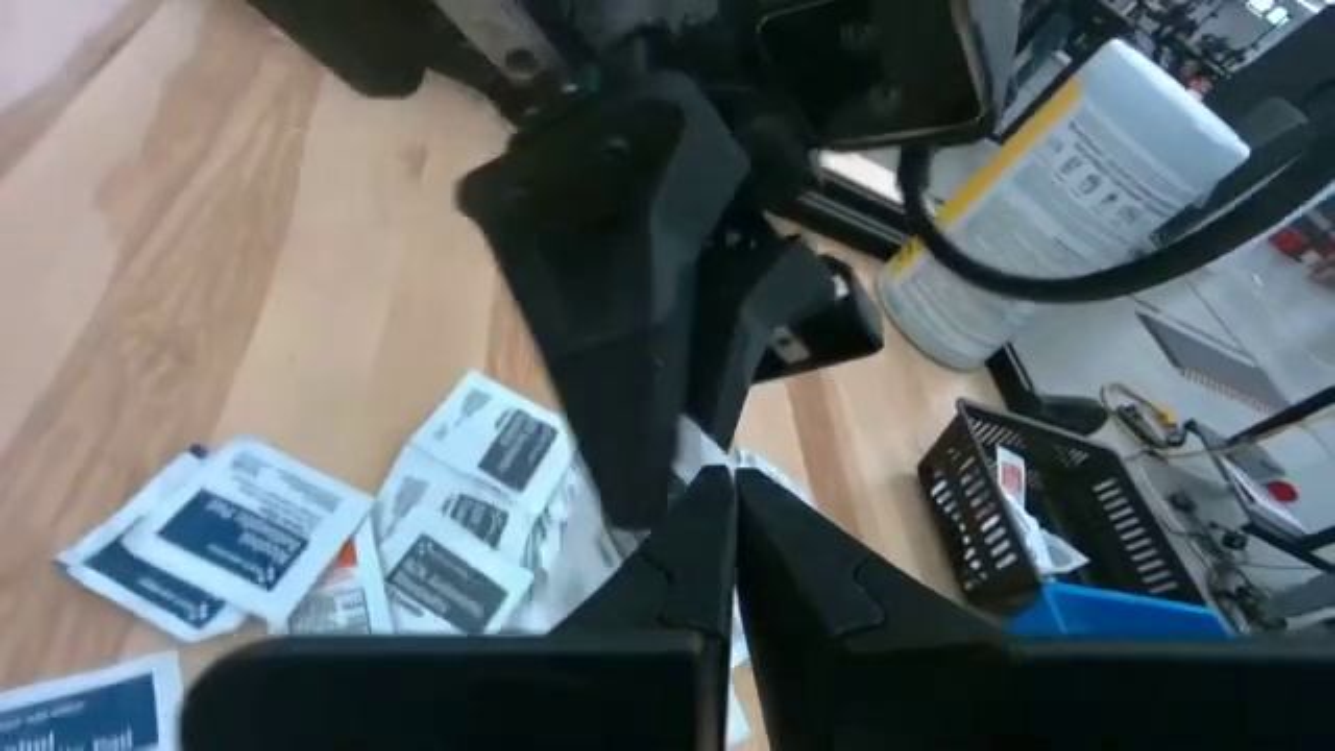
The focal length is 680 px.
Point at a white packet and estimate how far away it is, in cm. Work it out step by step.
Location: (247, 530)
Edge pixels: (178, 488), (327, 564)
Apparent span = √((327 - 178)² + (564 - 488)²) = 167 px
True span ≈ 5.0 cm
Distance from the camera = focal length · true span / apparent span = 680 · 5.0 / 167 = 20.4 cm
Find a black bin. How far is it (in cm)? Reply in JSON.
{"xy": [1087, 503], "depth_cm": 44.3}
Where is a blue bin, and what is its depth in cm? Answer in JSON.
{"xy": [1073, 612], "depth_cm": 32.8}
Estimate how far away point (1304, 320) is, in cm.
417.9
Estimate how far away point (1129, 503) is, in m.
0.425
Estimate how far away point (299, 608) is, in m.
0.204
